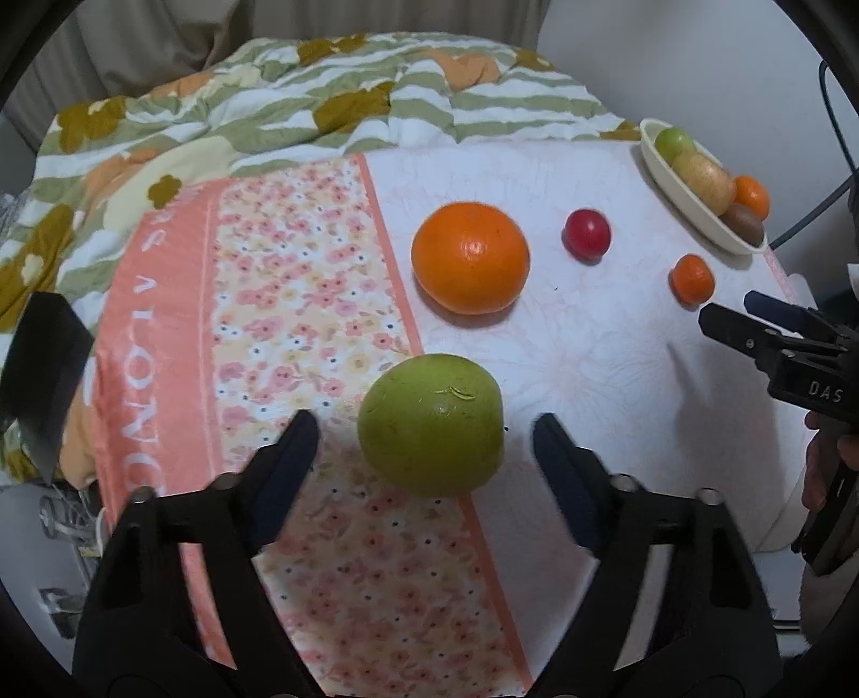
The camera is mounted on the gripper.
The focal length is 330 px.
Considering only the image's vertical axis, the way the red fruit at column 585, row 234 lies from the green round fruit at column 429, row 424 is up.
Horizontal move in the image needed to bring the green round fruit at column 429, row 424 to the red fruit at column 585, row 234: right.
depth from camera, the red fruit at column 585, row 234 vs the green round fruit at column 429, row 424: farther
